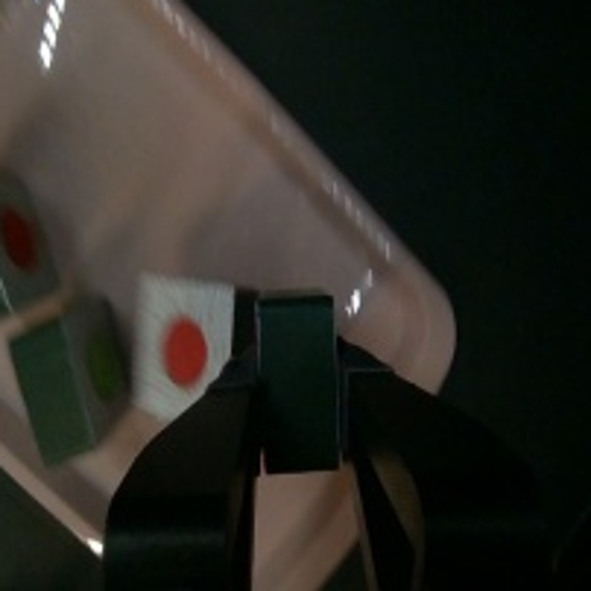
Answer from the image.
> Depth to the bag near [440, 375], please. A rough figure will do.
No bag visible
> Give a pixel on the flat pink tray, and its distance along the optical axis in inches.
[159, 115], 7 in
